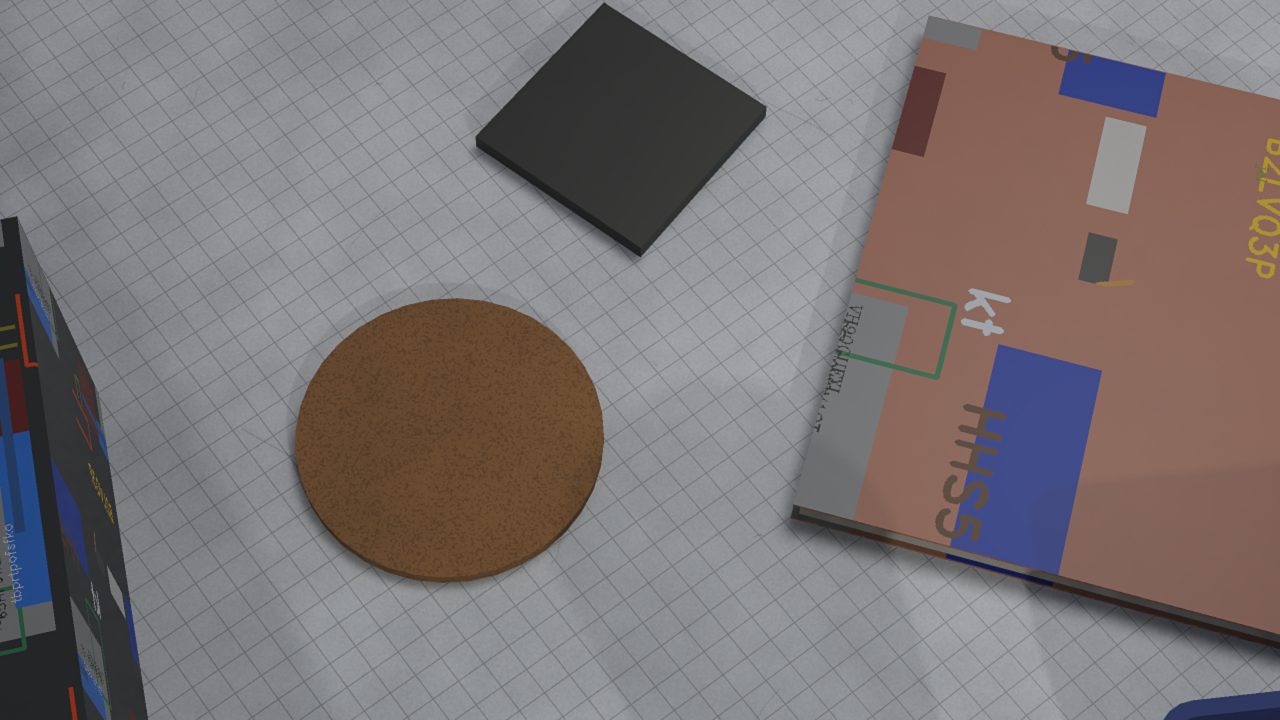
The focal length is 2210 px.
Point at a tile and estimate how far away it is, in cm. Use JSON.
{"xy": [621, 128], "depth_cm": 66.1}
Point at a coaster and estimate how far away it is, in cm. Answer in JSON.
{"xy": [449, 440], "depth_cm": 61.5}
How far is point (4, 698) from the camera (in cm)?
48.0
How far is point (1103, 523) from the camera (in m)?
0.600
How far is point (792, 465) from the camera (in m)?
0.617
